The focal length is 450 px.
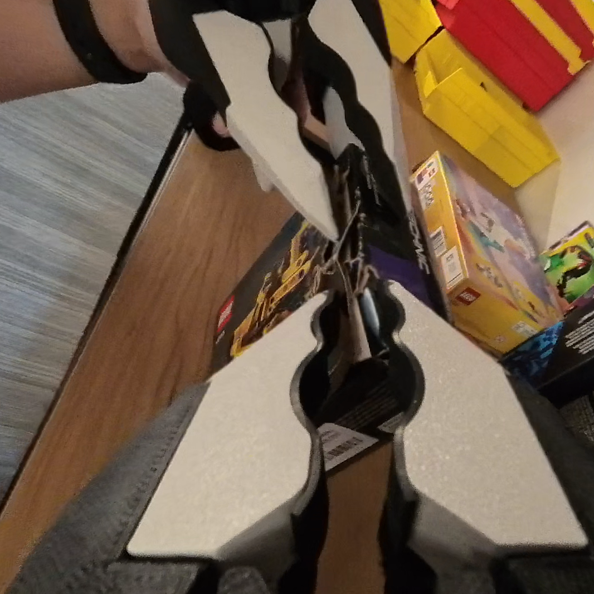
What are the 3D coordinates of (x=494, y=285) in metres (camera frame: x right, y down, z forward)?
(0.159, -0.008, 0.337)

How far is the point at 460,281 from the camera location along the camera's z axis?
32.7cm

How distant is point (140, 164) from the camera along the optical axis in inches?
85.82

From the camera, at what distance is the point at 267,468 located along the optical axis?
2.96 inches

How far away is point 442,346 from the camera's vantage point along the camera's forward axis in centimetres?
10.0

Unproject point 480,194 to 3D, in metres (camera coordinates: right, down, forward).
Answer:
(0.196, -0.105, 0.454)

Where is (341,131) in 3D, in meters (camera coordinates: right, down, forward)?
(0.024, -0.078, 0.222)

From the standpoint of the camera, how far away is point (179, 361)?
10.46 inches

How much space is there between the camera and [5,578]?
17.5 cm

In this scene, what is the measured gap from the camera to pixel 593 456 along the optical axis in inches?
2.73

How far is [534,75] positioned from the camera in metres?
0.901

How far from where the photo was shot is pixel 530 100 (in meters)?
0.938
